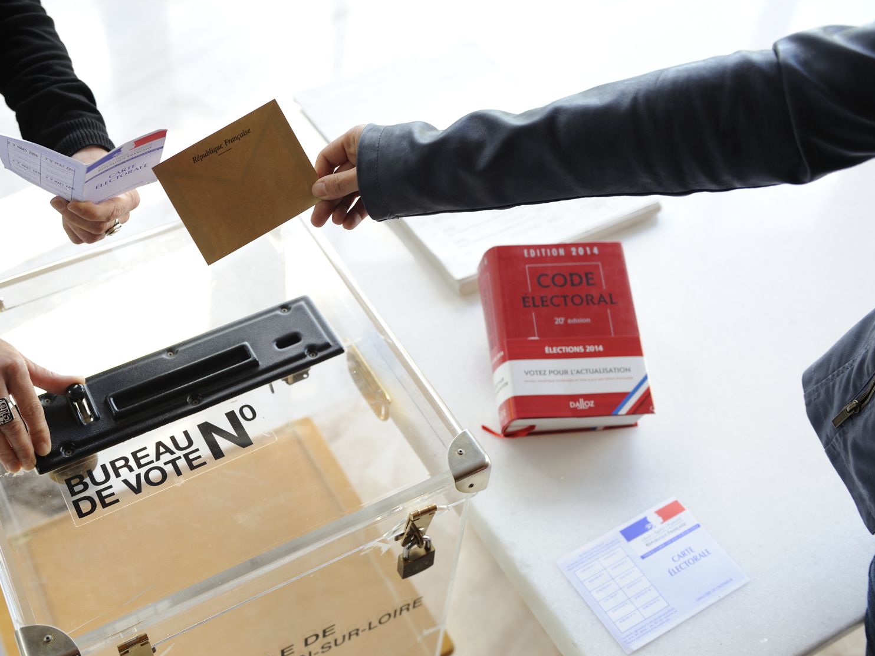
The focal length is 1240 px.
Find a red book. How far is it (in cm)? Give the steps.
Position in the image: (562, 338)
Endpoints: (538, 245), (587, 428)
Apparent size = sqrt((587 - 538)^2 + (428 - 245)^2) = 189 px
True size ≈ 16.0 cm
Depth = focal length * true size / apparent size = 1240 * 16.0 / 189 = 105.0 cm
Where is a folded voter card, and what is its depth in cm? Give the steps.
Position in the image: (651, 573)
Endpoints: (578, 591), (727, 555)
Apparent size = sqrt((727 - 578)^2 + (591 - 555)^2) = 153 px
True size ≈ 12.1 cm
Depth = focal length * true size / apparent size = 1240 * 12.1 / 153 = 98.1 cm
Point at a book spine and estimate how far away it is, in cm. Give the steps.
Position in the image: (496, 333)
Endpoints: (490, 250), (506, 428)
Apparent size = sqrt((506 - 490)^2 + (428 - 250)^2) = 179 px
True size ≈ 15.4 cm
Depth = focal length * true size / apparent size = 1240 * 15.4 / 179 = 106.7 cm
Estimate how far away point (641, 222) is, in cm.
123.9
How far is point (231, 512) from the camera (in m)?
0.948
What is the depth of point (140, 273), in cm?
110.0
